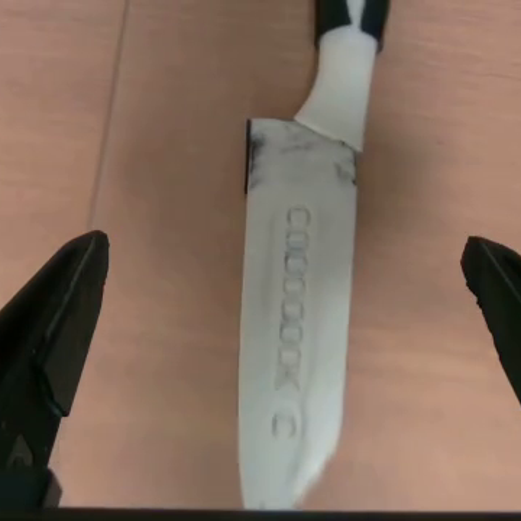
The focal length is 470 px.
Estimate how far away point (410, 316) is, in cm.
19.7
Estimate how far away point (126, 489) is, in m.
0.19
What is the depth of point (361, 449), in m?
0.19
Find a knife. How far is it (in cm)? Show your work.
Position in the image: (303, 151)
Endpoints: (245, 246), (352, 258)
Apparent size = √((352 - 245)² + (258 - 246)²) = 108 px
Actual size ≈ 4.4 cm
Distance = focal length × actual size / apparent size = 470 × 4.4 / 108 = 19.1 cm
